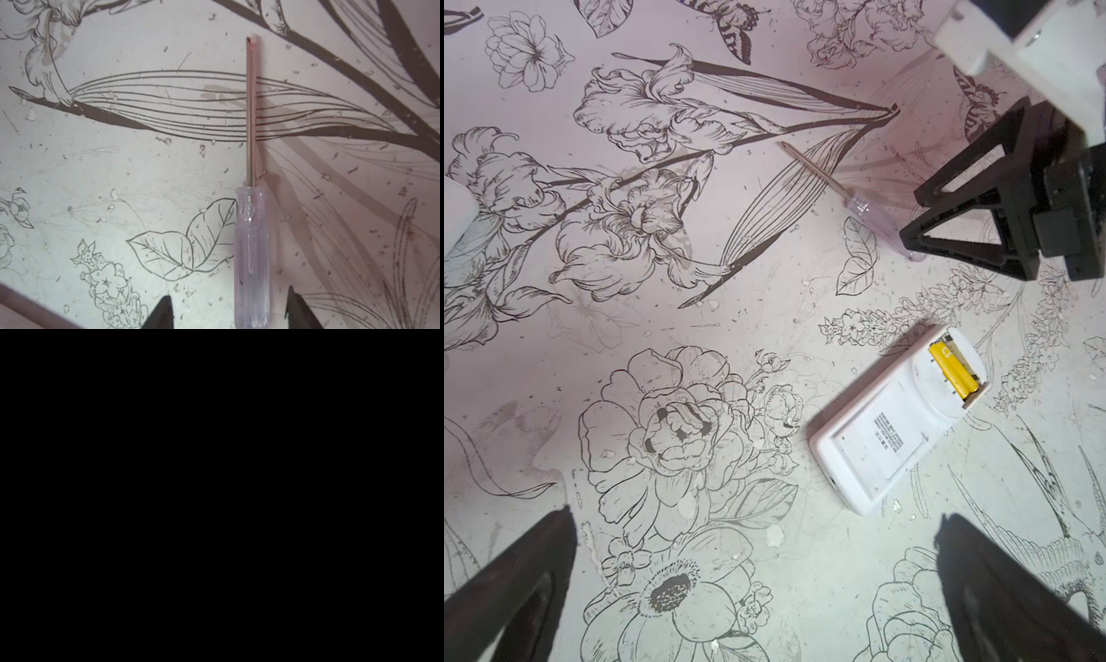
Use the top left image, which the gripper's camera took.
1. Need the left-right offset of the screwdriver handle at (251, 259) wrt the fingertips. Report lengths in mm.
13mm to the right
2. Does the TCP fall short of the screwdriver handle at (251, 259) after 20mm along its heading? True or false?
true
